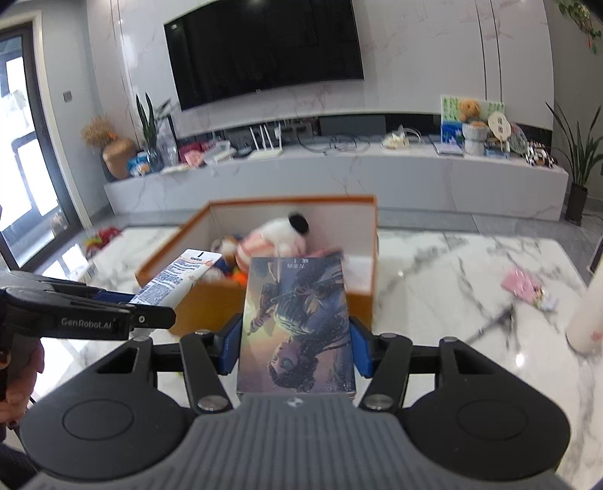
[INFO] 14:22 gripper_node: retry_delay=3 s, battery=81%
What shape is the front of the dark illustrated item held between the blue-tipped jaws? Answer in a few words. An upright rectangle
Which is further off, the orange box @ x=362, y=297 or the marble table @ x=452, y=287? The marble table is more distant.
Compared with the spot @ x=176, y=279, is the spot at x=160, y=235 farther from the camera? Write 1 for yes and 0 for no. 1
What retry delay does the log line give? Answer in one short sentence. The retry delay is 3 s.
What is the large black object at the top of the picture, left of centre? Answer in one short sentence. It is a television mounted on the wall.
Tell me how far it is between the orange box @ x=362, y=297 and the spot @ x=176, y=279. They're about 0.165 m apart.
Which sits in front relative to the camera, the spot at x=150, y=276 or the spot @ x=297, y=324? the spot @ x=297, y=324
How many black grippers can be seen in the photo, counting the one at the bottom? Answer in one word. Two
